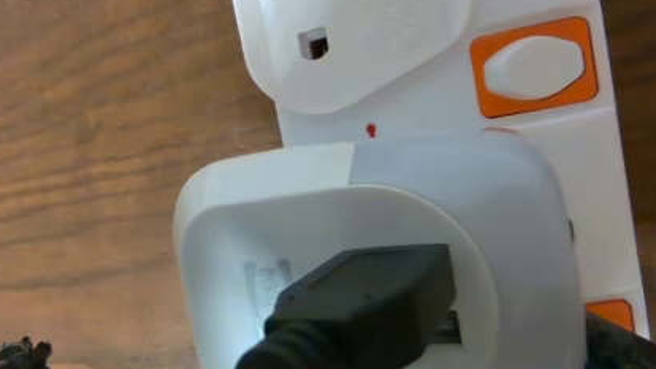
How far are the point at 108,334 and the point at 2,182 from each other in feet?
0.234

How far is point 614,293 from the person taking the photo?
0.340 ft

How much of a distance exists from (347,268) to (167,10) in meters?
0.115

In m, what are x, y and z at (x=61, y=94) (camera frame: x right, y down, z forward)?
(-0.091, -0.031, 0.167)

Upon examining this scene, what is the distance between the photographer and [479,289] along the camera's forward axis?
0.238 ft

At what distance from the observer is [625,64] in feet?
0.374

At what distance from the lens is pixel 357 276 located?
0.062 metres

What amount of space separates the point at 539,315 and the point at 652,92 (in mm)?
66

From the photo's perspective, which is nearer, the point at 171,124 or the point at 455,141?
the point at 455,141

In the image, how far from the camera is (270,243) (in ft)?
0.270

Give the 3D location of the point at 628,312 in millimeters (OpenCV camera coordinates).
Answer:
(57, 25, 104)

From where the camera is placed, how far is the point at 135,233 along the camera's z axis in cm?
16.6

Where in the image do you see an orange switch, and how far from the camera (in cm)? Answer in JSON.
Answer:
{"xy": [536, 67], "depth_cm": 9.8}

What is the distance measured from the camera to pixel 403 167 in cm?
7.8

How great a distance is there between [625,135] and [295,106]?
7.1cm

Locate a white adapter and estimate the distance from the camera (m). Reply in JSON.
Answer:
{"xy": [235, 249], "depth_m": 0.085}

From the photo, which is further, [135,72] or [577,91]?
[135,72]

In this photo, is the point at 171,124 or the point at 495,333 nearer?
the point at 495,333

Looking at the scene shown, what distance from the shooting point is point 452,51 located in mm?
99
